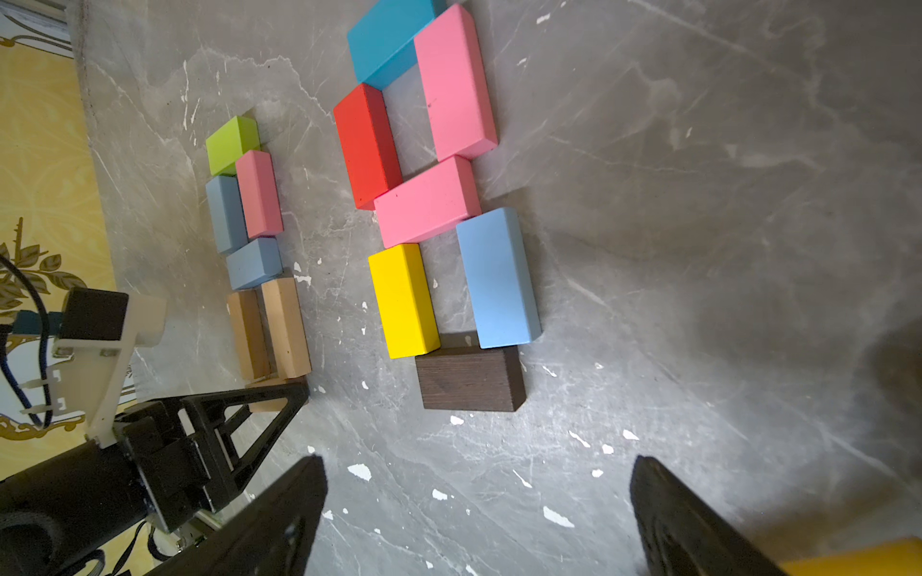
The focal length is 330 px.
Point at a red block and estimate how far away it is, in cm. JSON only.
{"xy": [366, 138], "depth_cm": 18.7}
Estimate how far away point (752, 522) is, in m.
0.126
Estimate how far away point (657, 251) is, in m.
0.132
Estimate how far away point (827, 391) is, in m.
0.111
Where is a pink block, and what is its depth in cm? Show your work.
Location: (449, 58)
Edge pixels: (424, 89), (485, 77)
Apparent size = sqrt((485 - 424)**2 + (89 - 77)**2) = 62 px
Real size ~ 3.1 cm
Distance from the camera = focal length * real size / apparent size = 330 * 3.1 / 62 = 16.5 cm
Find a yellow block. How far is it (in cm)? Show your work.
Location: (398, 274)
Edge pixels: (378, 306), (429, 295)
Apparent size = sqrt((429 - 378)**2 + (306 - 295)**2) = 52 px
Real size ~ 3.2 cm
Distance from the camera = focal length * real size / apparent size = 330 * 3.2 / 52 = 20.3 cm
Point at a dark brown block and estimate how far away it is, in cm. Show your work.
Location: (468, 378)
Edge pixels: (469, 347), (471, 410)
Apparent size = sqrt((471 - 469)**2 + (410 - 347)**2) = 63 px
Real size ~ 3.1 cm
Distance from the camera = focal length * real size / apparent size = 330 * 3.1 / 63 = 16.2 cm
